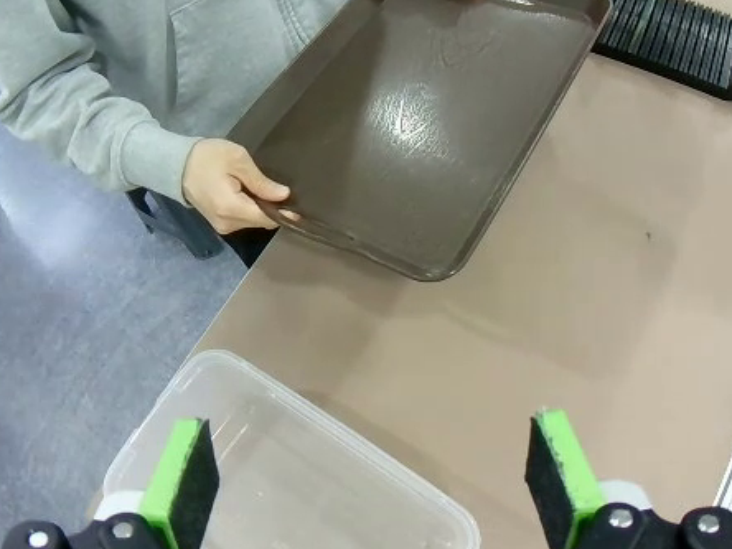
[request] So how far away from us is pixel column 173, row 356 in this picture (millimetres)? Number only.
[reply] 1601
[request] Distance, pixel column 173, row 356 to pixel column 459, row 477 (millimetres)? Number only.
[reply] 1207
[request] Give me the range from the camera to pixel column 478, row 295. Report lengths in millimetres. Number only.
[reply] 652
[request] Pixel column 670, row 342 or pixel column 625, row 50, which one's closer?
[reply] pixel column 670, row 342
